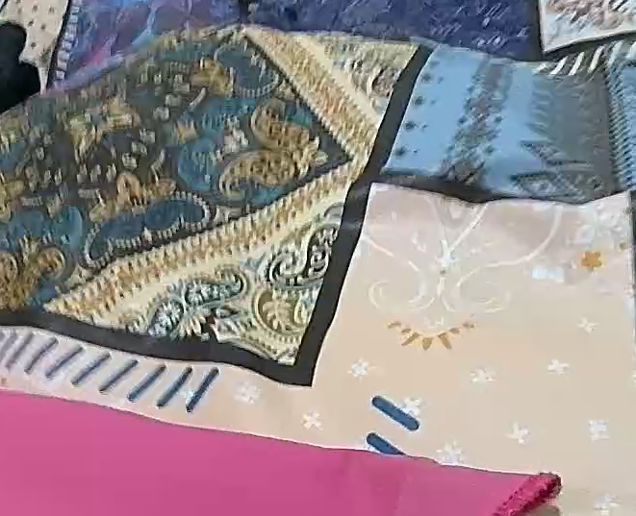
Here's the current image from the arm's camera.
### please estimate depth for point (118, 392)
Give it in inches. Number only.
7

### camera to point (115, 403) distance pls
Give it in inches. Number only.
7

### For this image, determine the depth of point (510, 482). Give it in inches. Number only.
4

